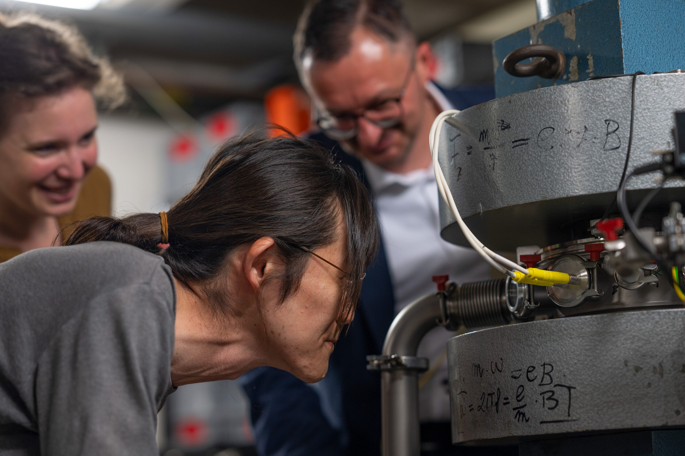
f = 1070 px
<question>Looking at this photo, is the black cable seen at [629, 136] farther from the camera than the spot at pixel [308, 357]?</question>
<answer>no</answer>
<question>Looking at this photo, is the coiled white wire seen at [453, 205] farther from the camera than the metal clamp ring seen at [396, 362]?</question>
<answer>no</answer>
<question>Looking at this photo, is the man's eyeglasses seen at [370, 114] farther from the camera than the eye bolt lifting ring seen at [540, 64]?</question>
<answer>yes</answer>
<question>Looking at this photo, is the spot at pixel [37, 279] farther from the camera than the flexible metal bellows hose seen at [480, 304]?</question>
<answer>no</answer>
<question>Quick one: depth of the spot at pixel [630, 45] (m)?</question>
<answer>1.143 m</answer>
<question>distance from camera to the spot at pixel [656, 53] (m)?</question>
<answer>1.160 m</answer>
